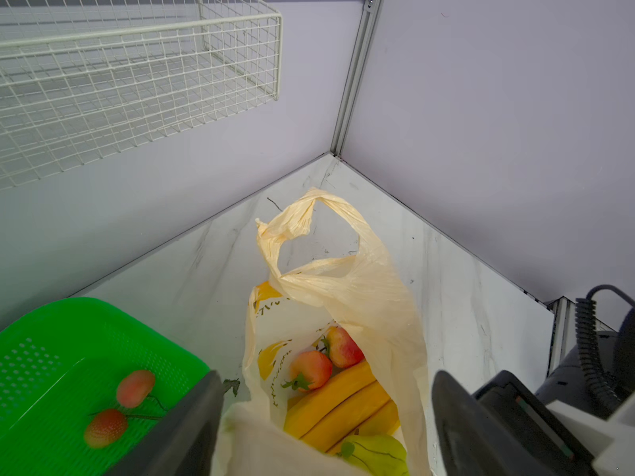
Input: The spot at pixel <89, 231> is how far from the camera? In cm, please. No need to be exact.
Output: 43 centimetres, roughly.
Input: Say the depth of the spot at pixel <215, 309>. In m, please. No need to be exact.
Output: Depth: 0.48 metres.
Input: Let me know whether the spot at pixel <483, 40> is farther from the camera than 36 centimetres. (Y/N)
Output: Y
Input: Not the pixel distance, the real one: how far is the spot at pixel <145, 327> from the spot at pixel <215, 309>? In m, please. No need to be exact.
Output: The distance is about 0.13 metres.
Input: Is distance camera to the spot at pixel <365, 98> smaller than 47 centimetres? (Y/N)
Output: N
